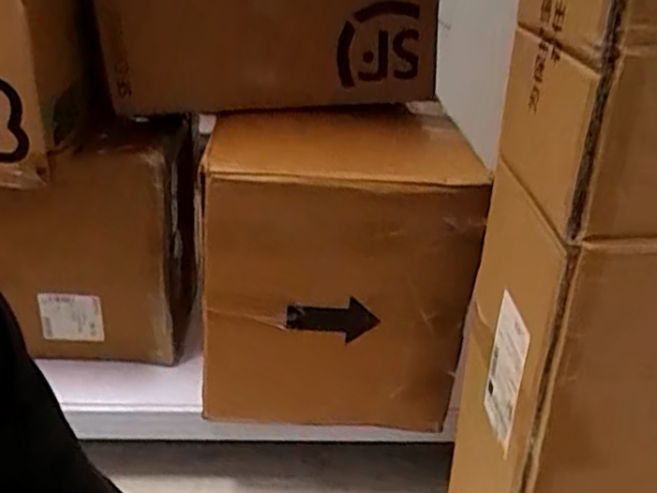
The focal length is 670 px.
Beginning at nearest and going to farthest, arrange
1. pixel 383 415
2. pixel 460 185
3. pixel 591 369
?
1. pixel 591 369
2. pixel 460 185
3. pixel 383 415

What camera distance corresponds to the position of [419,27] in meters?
0.79

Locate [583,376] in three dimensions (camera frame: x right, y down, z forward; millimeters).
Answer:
(186, 95, 493)

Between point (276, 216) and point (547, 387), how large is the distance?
33.8 centimetres

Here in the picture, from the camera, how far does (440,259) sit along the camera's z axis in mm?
707

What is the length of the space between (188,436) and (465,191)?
1.564 ft

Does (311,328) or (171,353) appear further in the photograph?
(171,353)

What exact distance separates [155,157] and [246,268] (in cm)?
18.1

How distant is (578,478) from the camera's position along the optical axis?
52.4 centimetres

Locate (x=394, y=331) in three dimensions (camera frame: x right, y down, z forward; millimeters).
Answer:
(75, 97, 768)

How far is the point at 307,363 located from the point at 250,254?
166 mm

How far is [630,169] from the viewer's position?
421 millimetres

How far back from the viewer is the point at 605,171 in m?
0.42

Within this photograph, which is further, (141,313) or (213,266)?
(141,313)

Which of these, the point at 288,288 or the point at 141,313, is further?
the point at 141,313

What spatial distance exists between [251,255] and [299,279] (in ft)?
0.20

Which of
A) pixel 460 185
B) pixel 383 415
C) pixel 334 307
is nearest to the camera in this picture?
pixel 460 185

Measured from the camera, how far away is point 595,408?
19.95 inches

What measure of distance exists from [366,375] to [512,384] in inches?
10.90

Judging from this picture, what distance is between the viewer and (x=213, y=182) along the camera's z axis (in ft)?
2.28

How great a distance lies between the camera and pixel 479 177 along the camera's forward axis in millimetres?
699

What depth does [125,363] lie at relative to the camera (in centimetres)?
91.9

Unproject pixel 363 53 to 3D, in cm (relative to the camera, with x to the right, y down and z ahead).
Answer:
(4.1, -22.6, 79.1)
